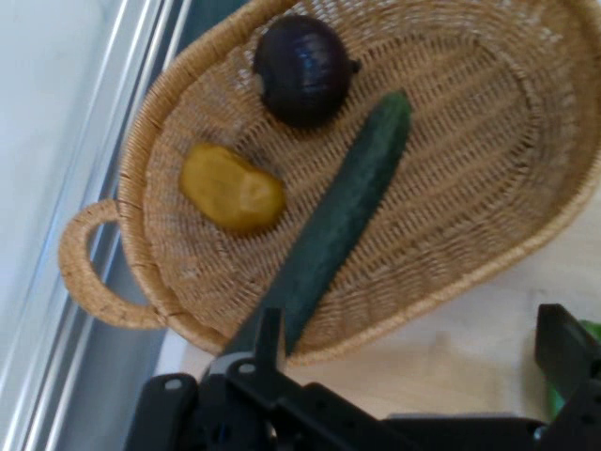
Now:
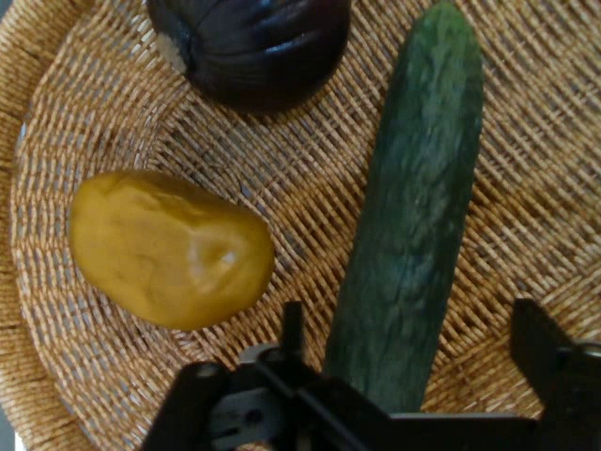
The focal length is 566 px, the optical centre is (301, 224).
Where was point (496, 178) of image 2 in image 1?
[411, 187]
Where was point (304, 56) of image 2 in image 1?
[322, 97]
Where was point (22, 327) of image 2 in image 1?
[141, 210]
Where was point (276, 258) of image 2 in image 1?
[286, 211]
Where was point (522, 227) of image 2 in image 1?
[419, 214]
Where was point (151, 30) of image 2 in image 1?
[250, 79]
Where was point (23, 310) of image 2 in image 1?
[143, 203]
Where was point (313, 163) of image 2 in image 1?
[318, 163]
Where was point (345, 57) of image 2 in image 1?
[347, 112]
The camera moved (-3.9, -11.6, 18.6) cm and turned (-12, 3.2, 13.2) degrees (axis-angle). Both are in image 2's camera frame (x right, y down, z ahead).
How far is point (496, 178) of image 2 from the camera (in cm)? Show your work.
In image 1: (411, 187)
Lens distortion: small
With the camera's turn undone = (411, 187) rotated by (12, -3.2, -13.2) degrees = (357, 45)
Disparity in x = 357 − 496 = -139 px
Pixels from centre = 357 − 301 = 56 px
Depth = (focal length × move right − pixels from centre × move ahead) / disparity = (566 × (-3.9) − 56 × 18.6) / (-139) = (-2207.4 − 1041.6) / (-139) = -3249 / (-139) = 23.4 cm
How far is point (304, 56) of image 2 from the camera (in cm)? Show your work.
In image 1: (322, 97)
Lens distortion: small
With the camera's turn undone = (322, 97) rotated by (12, -3.2, -13.2) degrees = (245, -33)
Disparity in y = -33 − 56 = -89 px
Pixels from centre = -33 − 224 = -257 px
Depth = (focal length × move down − pixels from centre × move ahead) / disparity = (566 × (-11.6) − (-257) × 18.6) / (-89) = (-6565.6 − (-4780.2)) / (-89) = -1785.4 / (-89) = 20.1 cm
